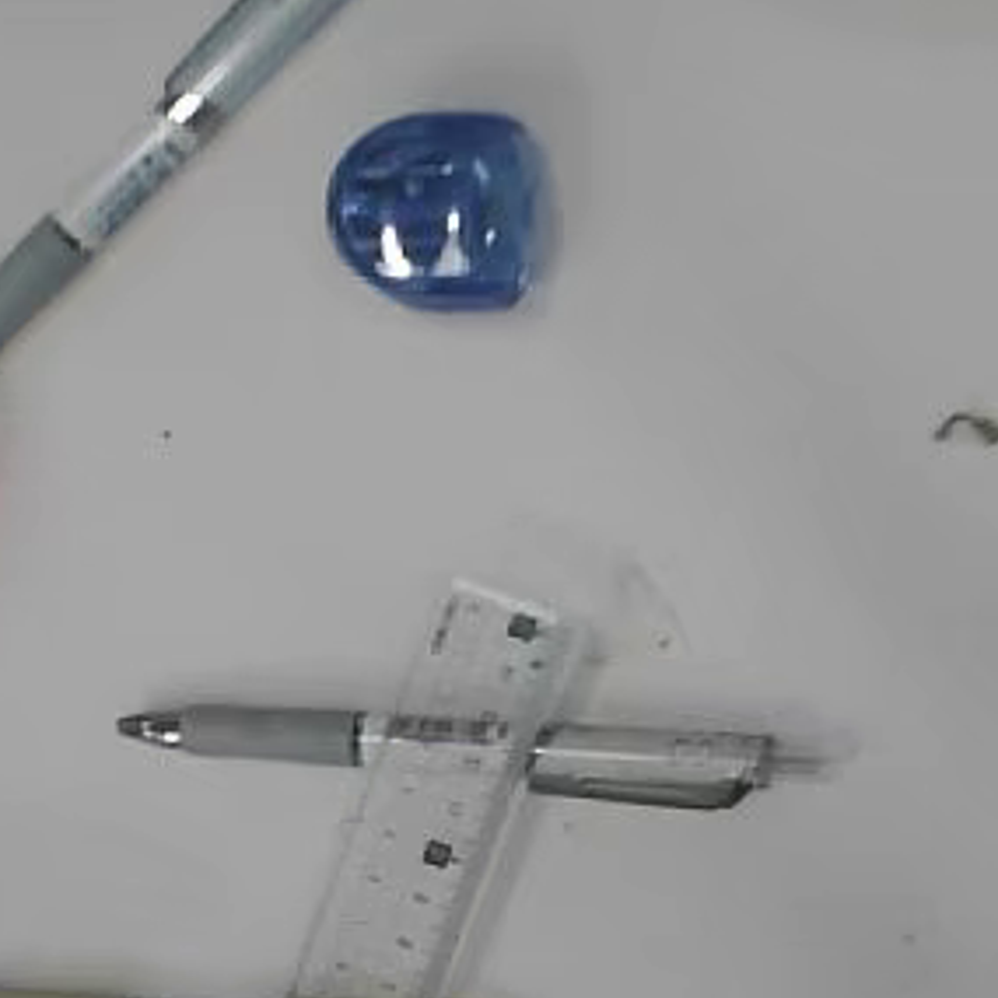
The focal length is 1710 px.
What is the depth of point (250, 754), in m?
0.364
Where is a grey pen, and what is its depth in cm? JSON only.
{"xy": [246, 50], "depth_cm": 35.8}
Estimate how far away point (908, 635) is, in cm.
33.9
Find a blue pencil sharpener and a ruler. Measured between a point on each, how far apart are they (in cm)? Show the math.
Blue pencil sharpener: at (432, 201), depth ≈ 34.0 cm
Ruler: at (502, 656), depth ≈ 34.7 cm
Difference across the image ≈ 9.0 cm
Depth difference = 34.7 − 34.0 = 0.7 cm
Total distance = √(difference across the image² + depth difference²) = √(9.0² + 0.7²) = 9.0 cm
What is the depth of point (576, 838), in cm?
35.7
